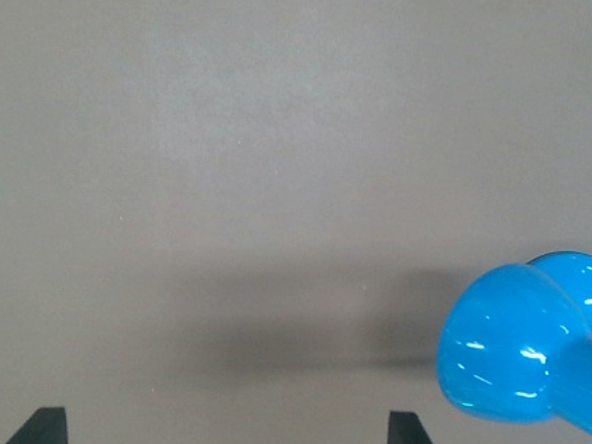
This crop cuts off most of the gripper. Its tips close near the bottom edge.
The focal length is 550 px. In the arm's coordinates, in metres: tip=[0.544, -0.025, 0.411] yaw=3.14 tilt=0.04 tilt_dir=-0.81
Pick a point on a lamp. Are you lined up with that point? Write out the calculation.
Lamp: at (534, 336)
Where the gripper would land: (267, 247)
Gap right in the picture ≈ 0.176 m
Gap up in the picture ≈ -0.030 m
Picture right, in the arm's axes = (cos(yaw), sin(yaw)) = (cos(3.14), sin(3.14)) = (-1.000, 0.002)
Picture up, in the arm's axes = (-sin(yaw), cos(yaw)) = (-0.002, -1.000)
Move = gap right × picture right + gap up × picture up = 0.176 × (-1.000, 0.002) + (-0.030) × (-0.002, -1.000) = (-0.176, 0.030) m
Goal = tip + move = (0.544, -0.025) + (-0.176, 0.030) = (0.368, 0.005) m
Length of the move = √((-0.176)² + 0.030²) = 0.179 m
Lined up (within 0.02 m)? 0.179 ≥ 0.02, so no
